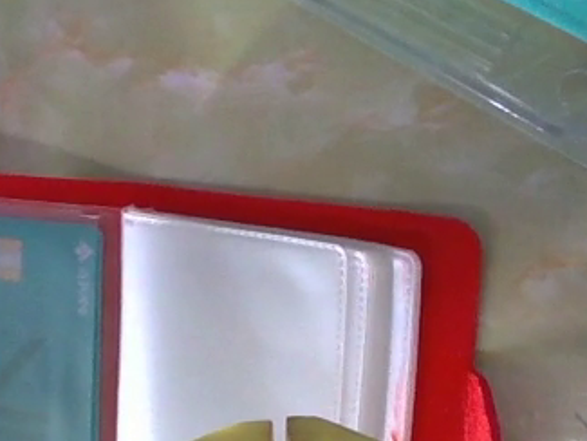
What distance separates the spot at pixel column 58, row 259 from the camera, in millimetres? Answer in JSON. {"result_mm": 177}
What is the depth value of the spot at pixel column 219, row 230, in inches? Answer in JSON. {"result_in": 6.2}
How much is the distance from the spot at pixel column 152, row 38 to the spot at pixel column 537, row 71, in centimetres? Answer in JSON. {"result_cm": 9.0}
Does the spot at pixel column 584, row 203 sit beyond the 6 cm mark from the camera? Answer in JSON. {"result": true}
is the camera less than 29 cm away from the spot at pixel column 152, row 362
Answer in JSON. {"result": true}
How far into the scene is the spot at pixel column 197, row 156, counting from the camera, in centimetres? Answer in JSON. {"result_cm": 16.8}
